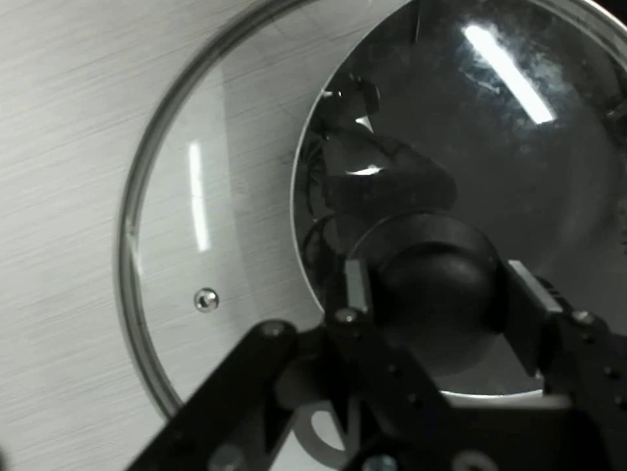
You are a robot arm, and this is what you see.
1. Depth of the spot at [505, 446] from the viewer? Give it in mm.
83 millimetres
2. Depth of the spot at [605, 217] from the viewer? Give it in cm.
20.1 centimetres
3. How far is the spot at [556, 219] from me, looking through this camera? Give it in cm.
20.3 centimetres
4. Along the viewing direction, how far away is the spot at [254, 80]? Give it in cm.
35.8 centimetres
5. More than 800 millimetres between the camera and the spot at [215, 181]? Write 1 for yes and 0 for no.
0
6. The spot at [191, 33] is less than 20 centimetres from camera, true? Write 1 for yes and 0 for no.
0
